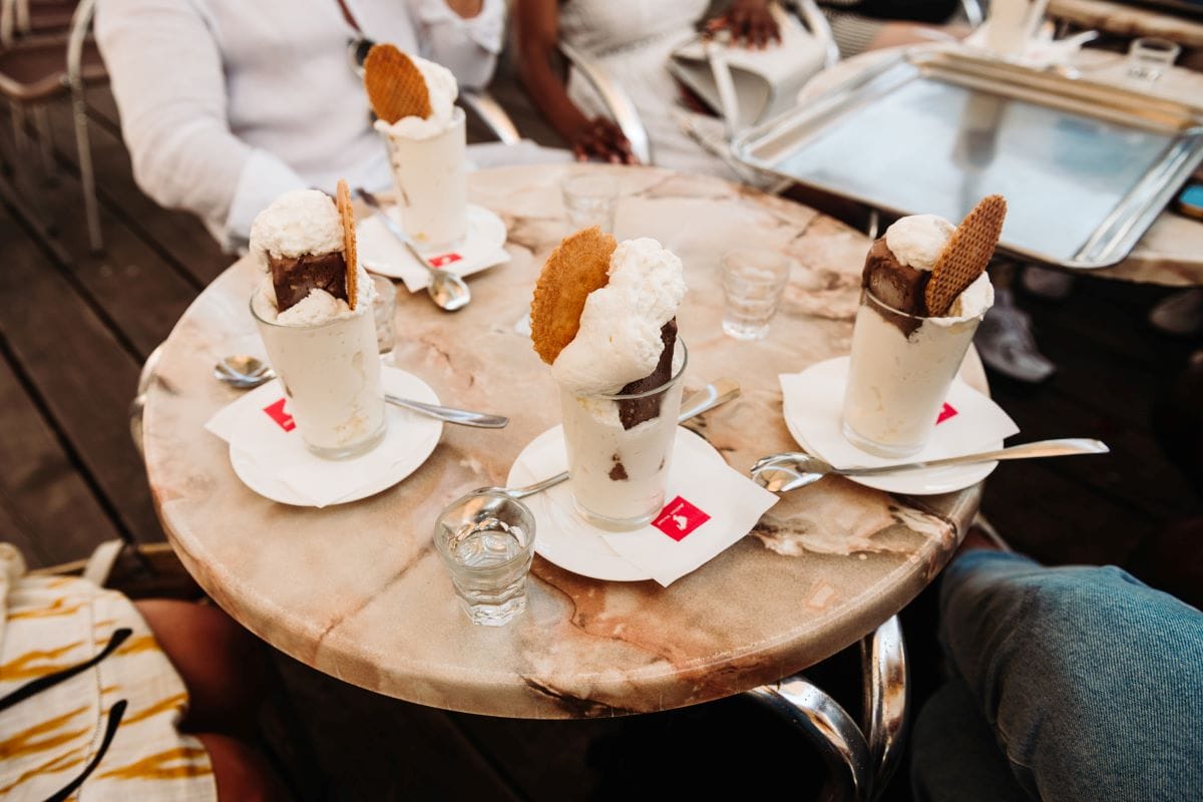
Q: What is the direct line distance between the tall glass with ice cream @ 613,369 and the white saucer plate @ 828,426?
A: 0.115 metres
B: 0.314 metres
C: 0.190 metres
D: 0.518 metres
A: C
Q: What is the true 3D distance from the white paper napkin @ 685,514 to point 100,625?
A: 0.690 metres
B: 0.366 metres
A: B
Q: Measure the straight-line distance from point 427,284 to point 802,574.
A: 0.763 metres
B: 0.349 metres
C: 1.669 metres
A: B
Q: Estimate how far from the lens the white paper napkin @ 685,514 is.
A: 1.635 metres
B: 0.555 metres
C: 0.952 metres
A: B
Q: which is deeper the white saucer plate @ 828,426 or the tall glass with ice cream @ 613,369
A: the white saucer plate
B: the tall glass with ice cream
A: A
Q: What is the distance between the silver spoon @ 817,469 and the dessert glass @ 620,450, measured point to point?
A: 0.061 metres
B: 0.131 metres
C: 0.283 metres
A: B
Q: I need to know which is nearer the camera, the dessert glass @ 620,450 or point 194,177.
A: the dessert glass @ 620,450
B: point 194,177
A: A
